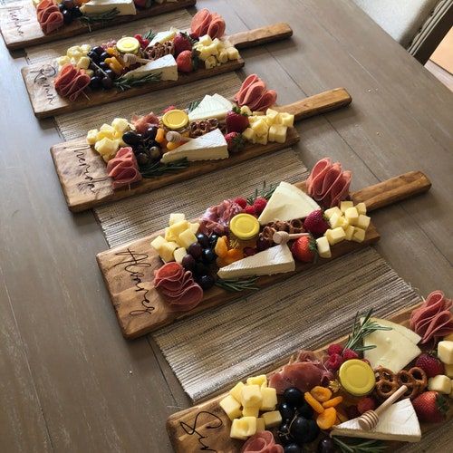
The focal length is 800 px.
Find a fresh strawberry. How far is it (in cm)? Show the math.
Position in the image: (430, 407)
Opposite edges: (412, 402), (448, 409)
Size in the image = √((448 − 412)² + (409 − 402)²) = 37 px
Actual size ≈ 4.4 cm
Distance from the camera = focal length × actual size / size in the image = 800 × 4.4 / 37 = 95.1 cm
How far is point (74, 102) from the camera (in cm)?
128.4
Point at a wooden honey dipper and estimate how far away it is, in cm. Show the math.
Position in the image: (374, 414)
Opposite edges: (361, 427), (406, 387)
Size in the image = √((406 − 361)² + (427 − 387)²) = 60 px
Actual size ≈ 7.2 cm
Distance from the camera = focal length × actual size / size in the image = 800 × 7.2 / 60 = 96.0 cm
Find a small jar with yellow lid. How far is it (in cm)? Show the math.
Position in the image: (244, 231)
Opposite edges: (240, 247), (246, 214)
Size in the image = √((246 − 240)² + (247 − 214)²) = 34 px
Actual size ≈ 4.7 cm
Distance from the camera = focal length × actual size / size in the image = 800 × 4.7 / 34 = 110.6 cm
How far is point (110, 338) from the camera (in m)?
1.039
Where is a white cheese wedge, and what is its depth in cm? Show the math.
Position in the image: (387, 425)
Opposite edges: (331, 433), (418, 420)
Size in the image = √((418 − 331)² + (433 − 420)²) = 88 px
Actual size ≈ 10.6 cm
Distance from the camera = focal length × actual size / size in the image = 800 × 10.6 / 88 = 96.4 cm
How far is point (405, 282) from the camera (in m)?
1.123
